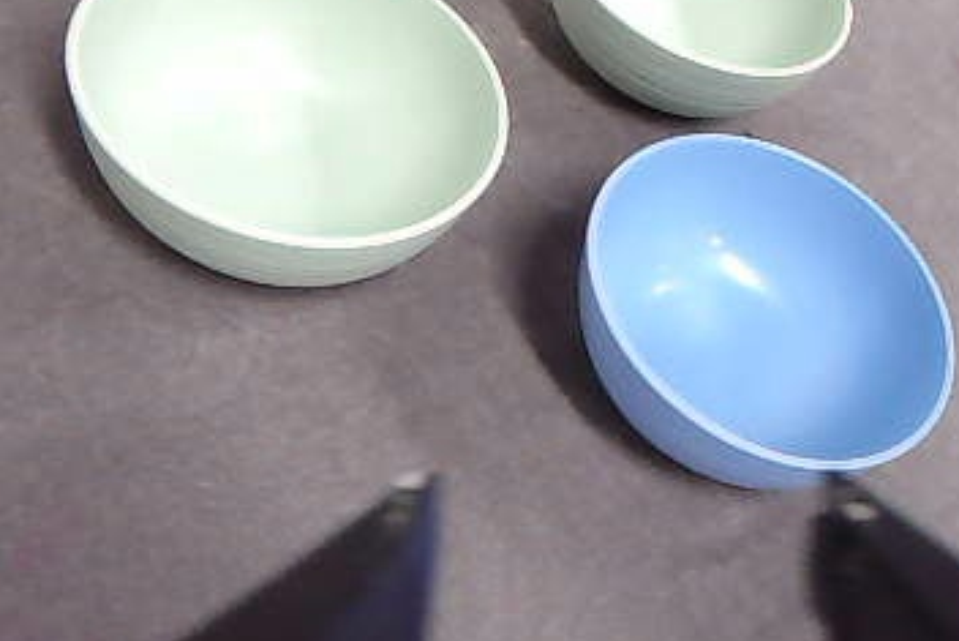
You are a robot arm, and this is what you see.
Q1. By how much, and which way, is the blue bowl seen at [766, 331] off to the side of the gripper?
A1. Right by 0.053 metres

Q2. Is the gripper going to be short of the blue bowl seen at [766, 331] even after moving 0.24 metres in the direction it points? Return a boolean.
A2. True

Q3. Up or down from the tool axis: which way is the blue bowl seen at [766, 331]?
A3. Down

